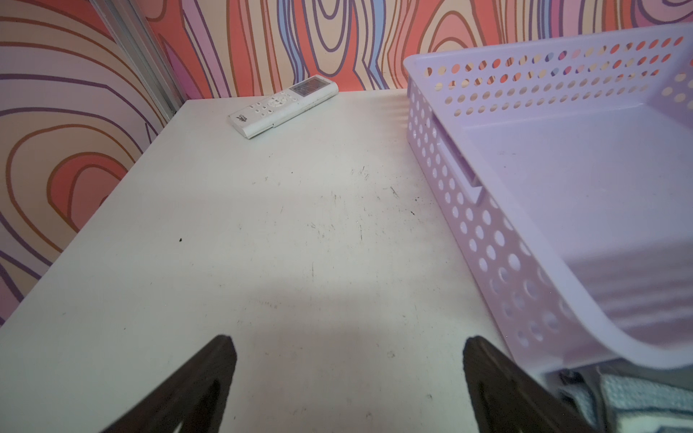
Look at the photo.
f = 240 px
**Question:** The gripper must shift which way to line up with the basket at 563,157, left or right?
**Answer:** Going by the photo, right.

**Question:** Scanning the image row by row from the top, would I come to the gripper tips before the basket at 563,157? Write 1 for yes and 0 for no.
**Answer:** 0.

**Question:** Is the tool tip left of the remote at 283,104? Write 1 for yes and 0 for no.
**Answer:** 0

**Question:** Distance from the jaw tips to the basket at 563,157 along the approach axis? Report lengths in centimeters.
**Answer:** Around 19.3 centimeters to go.

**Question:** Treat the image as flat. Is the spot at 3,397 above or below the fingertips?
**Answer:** The spot at 3,397 appears below the fingertips in the image.

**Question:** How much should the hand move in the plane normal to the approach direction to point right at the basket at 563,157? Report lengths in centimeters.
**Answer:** Go 23.1 centimeters to the right and 2.2 centimeters up.

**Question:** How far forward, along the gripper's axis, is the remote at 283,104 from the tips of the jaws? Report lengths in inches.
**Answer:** 11.8 inches ahead.

